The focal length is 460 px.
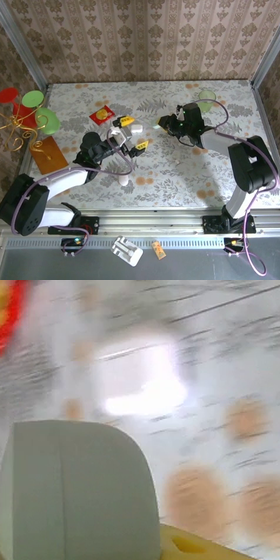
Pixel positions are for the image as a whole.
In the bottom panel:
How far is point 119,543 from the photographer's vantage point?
7.6 centimetres

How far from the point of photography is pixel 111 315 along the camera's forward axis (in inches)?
10.58

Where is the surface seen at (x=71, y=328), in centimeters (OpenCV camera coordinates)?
(-4.6, -6.1, 30.3)

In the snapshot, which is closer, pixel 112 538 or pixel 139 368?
pixel 112 538

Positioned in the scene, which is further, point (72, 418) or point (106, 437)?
point (72, 418)

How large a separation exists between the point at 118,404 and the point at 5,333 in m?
0.17

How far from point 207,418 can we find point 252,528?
51 millimetres

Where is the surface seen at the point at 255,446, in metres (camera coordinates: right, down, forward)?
(0.047, 0.010, 0.202)

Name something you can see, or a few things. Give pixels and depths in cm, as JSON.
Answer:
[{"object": "charging case", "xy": [72, 533], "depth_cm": 7.3}]

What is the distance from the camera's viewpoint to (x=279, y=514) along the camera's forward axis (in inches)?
7.73

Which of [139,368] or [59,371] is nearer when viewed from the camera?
[139,368]

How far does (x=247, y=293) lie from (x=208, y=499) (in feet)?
0.31

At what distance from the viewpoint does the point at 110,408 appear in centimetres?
24.7

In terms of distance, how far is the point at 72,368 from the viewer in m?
0.31

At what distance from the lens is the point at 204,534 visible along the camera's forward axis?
22.9 cm

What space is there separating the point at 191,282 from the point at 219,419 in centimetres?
6.6

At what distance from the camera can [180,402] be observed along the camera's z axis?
0.754 feet

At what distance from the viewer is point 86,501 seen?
0.08 meters
